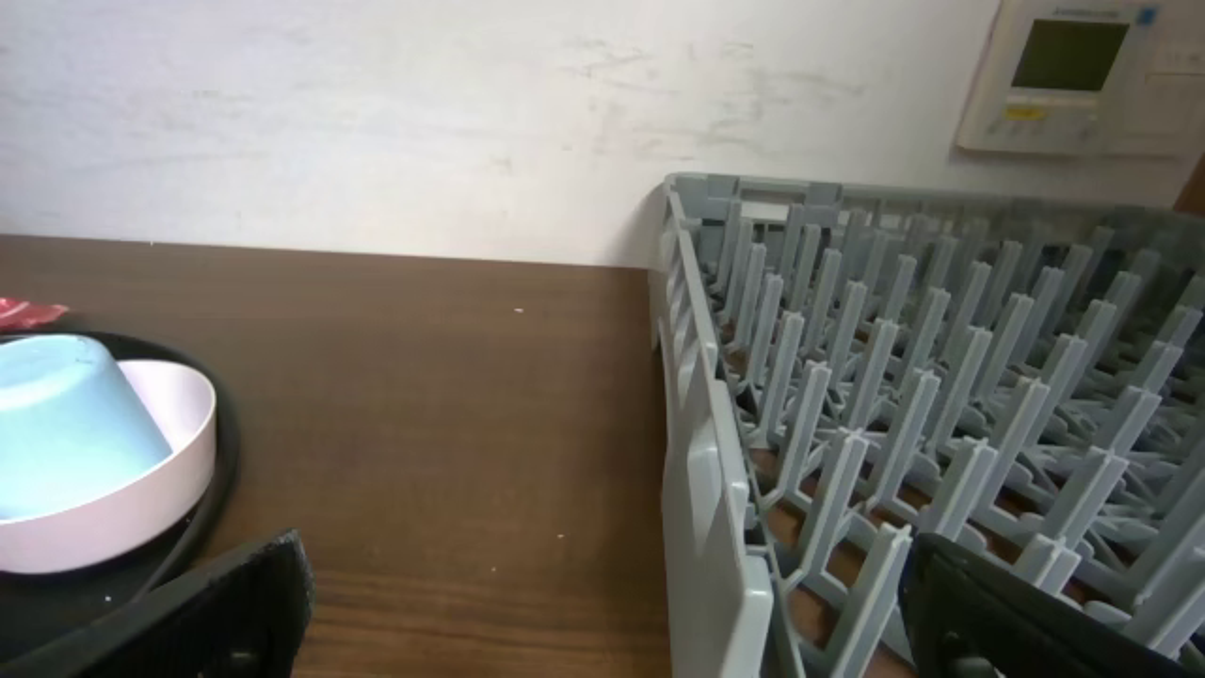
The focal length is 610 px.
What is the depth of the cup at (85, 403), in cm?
27.7
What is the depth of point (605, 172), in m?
0.57
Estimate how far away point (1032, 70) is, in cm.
51.6
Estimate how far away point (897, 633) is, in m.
0.27
